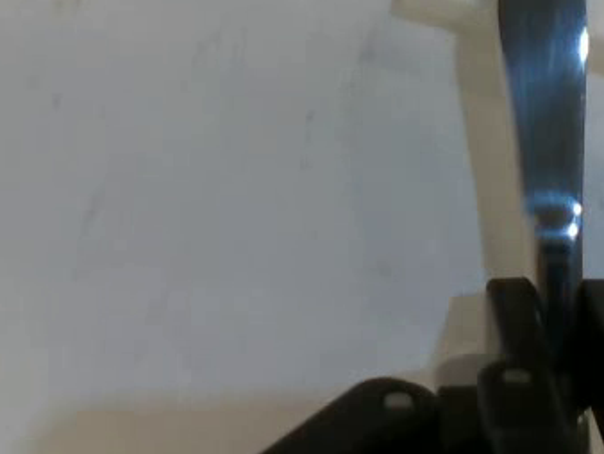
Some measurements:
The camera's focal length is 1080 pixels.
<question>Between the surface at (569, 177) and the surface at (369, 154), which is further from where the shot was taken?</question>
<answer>The surface at (369, 154)</answer>
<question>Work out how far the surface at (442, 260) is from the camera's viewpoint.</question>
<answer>22.1 cm</answer>
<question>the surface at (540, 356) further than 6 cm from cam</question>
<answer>Yes</answer>
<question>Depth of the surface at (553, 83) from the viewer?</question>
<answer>18.2 cm</answer>
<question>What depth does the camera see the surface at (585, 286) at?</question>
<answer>17.2 cm</answer>
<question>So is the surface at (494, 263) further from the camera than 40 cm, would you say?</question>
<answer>No</answer>
